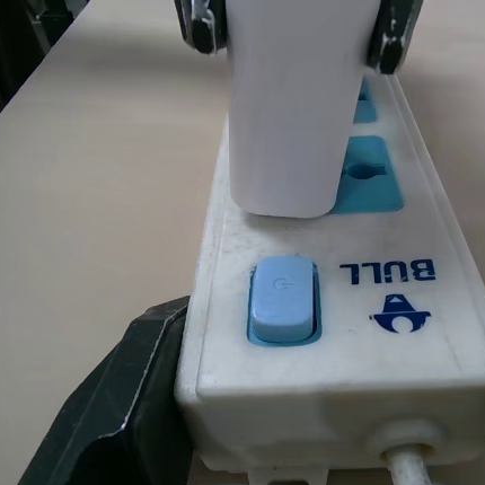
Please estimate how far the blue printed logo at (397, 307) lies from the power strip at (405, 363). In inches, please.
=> ~0.5 inches
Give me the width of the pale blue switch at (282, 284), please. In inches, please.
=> ~0.4 inches
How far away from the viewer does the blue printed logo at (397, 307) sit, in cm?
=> ~8.0 centimeters
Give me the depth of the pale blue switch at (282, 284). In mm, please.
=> ~80 millimeters
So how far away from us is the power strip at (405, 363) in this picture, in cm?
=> ~7.1 centimeters
